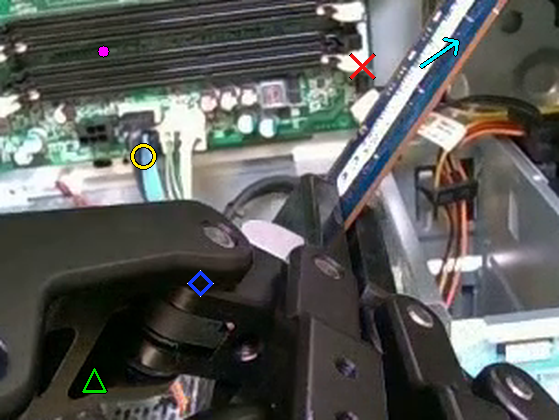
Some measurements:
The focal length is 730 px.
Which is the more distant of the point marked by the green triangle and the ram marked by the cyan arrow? The ram marked by the cyan arrow
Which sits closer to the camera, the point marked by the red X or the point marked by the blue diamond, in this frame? The point marked by the blue diamond
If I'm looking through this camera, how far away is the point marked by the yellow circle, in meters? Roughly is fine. 0.32 m
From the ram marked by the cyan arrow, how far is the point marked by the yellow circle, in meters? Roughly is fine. 0.20 m
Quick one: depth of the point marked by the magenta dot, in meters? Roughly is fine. 0.32 m
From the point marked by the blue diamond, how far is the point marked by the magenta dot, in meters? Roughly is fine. 0.23 m
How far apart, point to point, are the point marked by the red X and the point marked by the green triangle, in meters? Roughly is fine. 0.23 m
